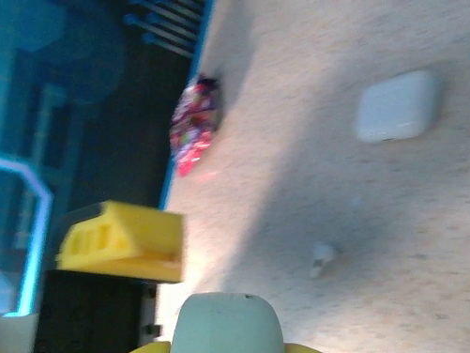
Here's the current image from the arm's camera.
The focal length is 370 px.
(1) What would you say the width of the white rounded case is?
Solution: The width of the white rounded case is 2.2 inches.
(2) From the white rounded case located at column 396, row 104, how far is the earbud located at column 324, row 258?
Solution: Straight-line distance, the white rounded case to the earbud: 4.9 inches.
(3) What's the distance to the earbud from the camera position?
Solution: Measured from the camera, the earbud is 11.6 inches away.
